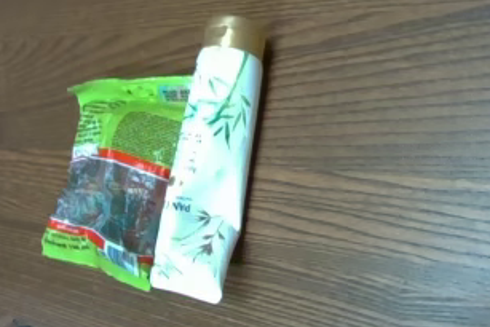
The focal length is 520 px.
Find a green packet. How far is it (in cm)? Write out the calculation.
Position in the image: (102, 222)
Edge pixels: (93, 266), (131, 80)
Span in the image = √((131 - 93)² + (266 - 80)²) = 190 px
Physical span ≈ 16.0 cm
Distance = focal length × physical span / span in the image = 520 × 16.0 / 190 = 43.8 cm
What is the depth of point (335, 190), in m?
0.37
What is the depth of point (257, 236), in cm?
38.9
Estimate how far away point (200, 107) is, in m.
0.37
